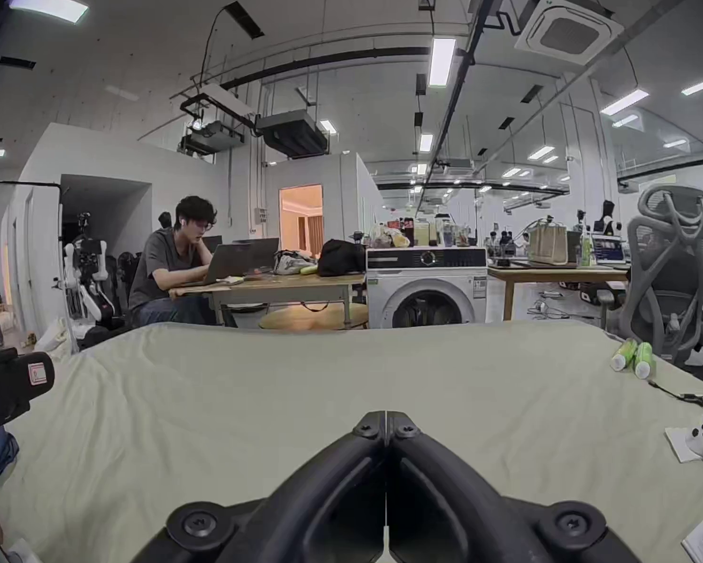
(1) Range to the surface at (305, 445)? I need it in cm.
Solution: 36.6 centimeters
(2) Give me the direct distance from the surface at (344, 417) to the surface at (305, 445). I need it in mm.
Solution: 94 millimeters
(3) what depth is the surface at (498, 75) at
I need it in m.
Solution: 4.634 meters
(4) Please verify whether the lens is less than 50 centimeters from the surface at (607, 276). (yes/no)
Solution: no
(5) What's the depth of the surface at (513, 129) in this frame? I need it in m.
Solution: 6.523 meters
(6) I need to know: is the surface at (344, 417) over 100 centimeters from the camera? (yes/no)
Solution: no
